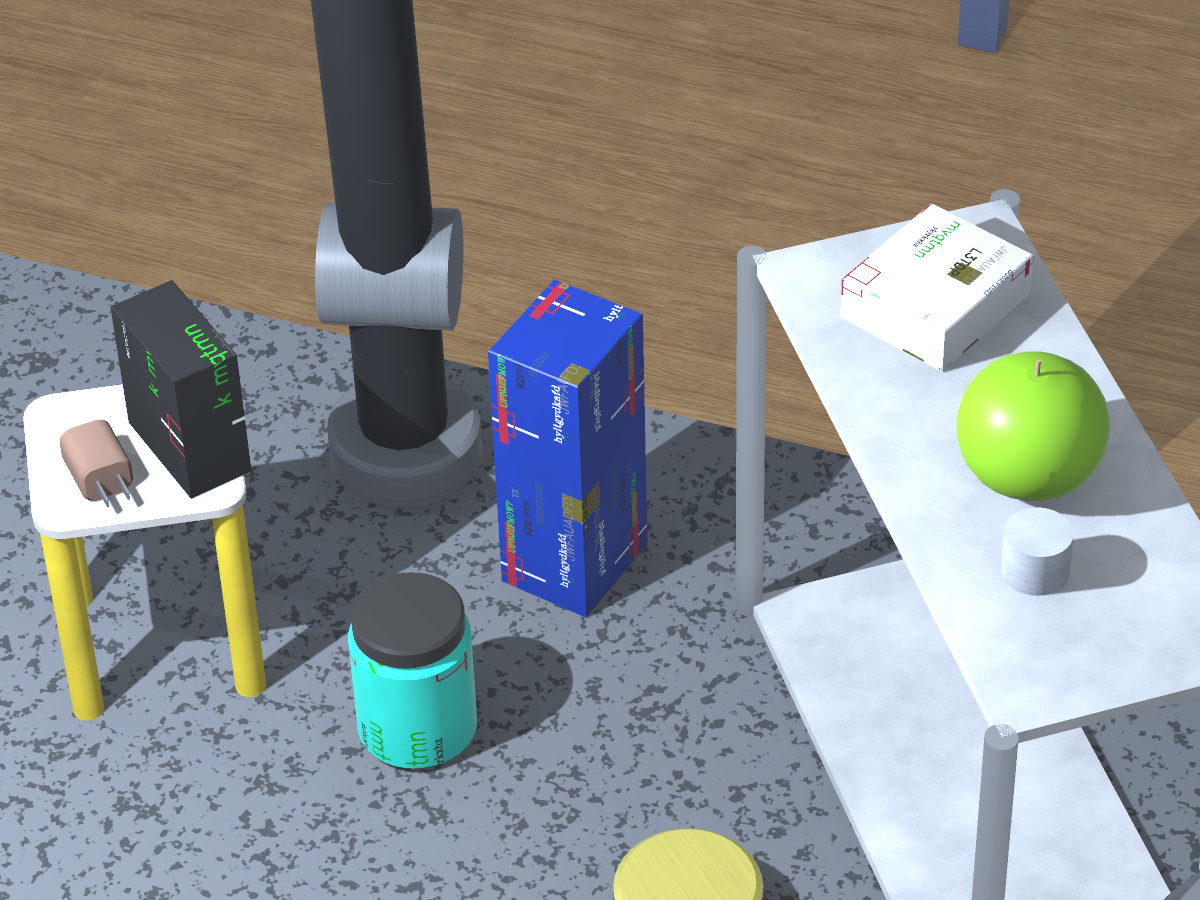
- will need to grip the jar, how wide is it
- 0.2 ft.
- I'd like to know the width of the plug.
- 0.1 ft.
- how wide the box at pixel 936,286 is?
- 0.3 ft.
- Could you work out the distance between the jar at pixel 412,670 and the plug at pixel 96,460?
- 0.7 ft.
- Give an estimate of the overall length of the jar.
- 0.4 ft.
